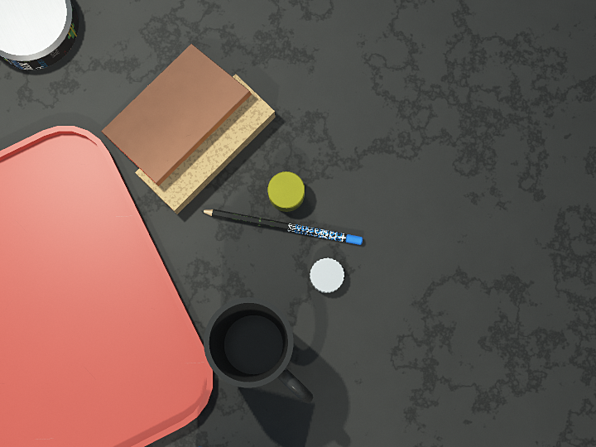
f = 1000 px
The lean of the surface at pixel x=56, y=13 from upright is 90°.
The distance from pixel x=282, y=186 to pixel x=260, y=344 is 5.5 inches.
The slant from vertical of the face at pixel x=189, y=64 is 66°.
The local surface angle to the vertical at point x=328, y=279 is 90°.
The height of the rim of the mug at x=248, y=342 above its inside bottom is 3.5 inches.
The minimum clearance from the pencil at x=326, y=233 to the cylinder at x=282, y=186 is 0.4 inches.
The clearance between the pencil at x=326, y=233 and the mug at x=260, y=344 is 2.9 inches.
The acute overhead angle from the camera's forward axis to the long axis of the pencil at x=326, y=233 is 79°.
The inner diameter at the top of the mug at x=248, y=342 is 2.5 inches.
